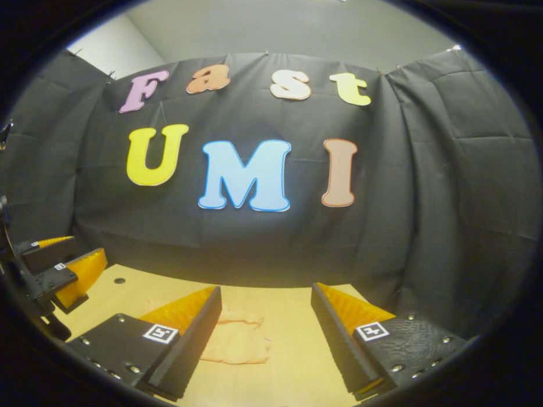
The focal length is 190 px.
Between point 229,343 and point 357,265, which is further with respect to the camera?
point 357,265

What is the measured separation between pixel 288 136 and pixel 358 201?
0.406m

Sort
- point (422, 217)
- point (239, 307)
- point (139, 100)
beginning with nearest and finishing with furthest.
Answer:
point (239, 307) → point (422, 217) → point (139, 100)

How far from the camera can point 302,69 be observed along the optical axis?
0.751 m

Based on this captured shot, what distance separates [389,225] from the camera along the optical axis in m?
0.664

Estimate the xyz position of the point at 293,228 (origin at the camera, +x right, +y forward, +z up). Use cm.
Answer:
(8.1, 67.3, -10.4)

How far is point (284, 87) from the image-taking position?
2.403ft

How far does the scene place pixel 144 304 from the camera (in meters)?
0.410

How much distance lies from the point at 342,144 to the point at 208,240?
68.2 cm

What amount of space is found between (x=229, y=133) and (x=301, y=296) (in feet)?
2.558

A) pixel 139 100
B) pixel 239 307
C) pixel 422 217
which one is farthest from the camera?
pixel 139 100

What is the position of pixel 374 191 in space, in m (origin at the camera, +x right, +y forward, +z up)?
(0.426, 0.680, 0.059)

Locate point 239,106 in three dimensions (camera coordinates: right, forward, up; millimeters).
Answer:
(-139, 711, 490)

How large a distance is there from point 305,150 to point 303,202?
232 mm

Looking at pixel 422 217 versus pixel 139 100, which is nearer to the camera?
pixel 422 217

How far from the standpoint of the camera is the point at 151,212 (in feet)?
2.134

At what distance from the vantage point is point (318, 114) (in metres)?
0.713

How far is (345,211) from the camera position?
685 millimetres

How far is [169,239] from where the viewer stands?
64.7cm

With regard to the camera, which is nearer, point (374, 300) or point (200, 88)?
point (374, 300)

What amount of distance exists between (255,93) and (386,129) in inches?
25.07

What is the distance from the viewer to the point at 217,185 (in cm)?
67.1

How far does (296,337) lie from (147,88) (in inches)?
57.91
